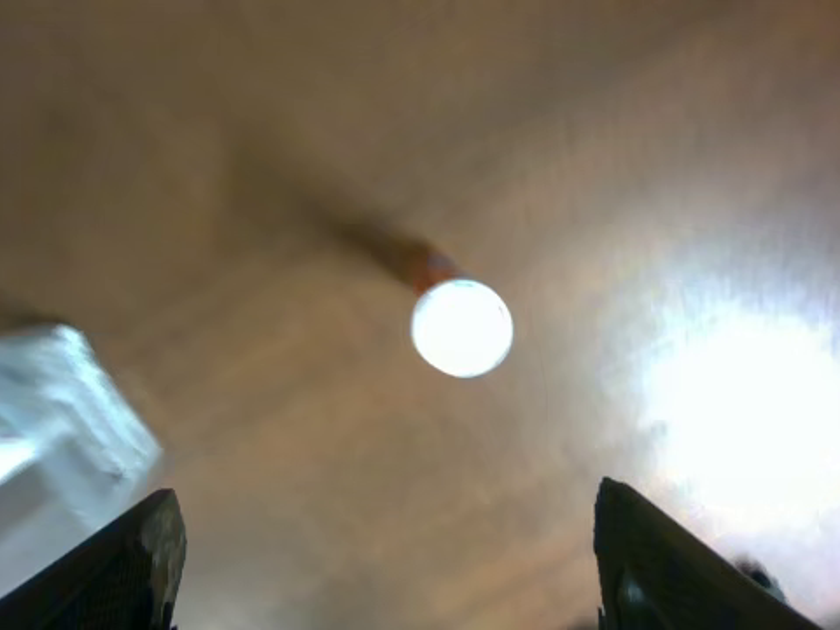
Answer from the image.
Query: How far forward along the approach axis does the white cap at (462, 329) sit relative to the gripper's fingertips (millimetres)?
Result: 116
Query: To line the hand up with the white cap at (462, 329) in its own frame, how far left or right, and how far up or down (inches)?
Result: right by 1.4, down by 0.8
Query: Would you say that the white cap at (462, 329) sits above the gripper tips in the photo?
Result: yes
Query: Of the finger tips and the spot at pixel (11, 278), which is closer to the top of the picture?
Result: the spot at pixel (11, 278)
